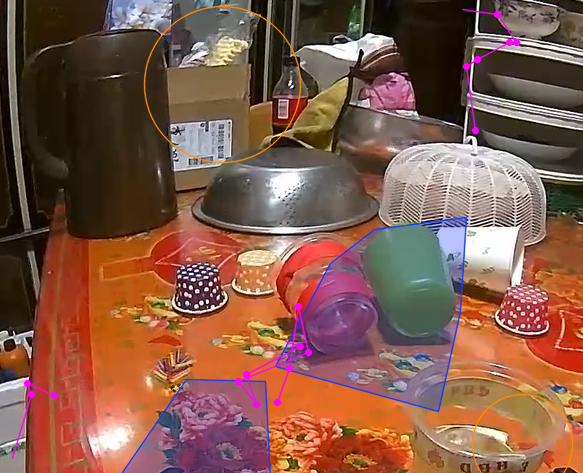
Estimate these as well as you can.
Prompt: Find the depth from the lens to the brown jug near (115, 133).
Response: About 64.1 centimetres

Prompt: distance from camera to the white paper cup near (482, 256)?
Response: About 47.7 centimetres

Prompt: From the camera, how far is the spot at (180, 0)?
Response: About 120.8 centimetres

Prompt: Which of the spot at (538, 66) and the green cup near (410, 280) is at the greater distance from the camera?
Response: The spot at (538, 66)

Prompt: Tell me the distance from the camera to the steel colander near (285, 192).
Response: About 68.3 centimetres

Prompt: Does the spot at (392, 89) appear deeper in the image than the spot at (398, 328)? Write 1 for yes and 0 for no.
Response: 1

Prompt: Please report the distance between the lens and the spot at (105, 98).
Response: About 62.4 centimetres

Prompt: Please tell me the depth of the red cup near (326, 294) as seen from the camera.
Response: About 38.3 centimetres

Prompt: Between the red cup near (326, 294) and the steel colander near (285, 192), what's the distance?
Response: About 31.8 centimetres

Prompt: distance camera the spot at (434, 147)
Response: About 68.4 centimetres

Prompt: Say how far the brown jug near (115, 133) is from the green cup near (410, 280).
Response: About 42.4 centimetres

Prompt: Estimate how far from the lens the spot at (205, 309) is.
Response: About 46.6 centimetres

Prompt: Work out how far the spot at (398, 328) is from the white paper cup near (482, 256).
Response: About 12.5 centimetres

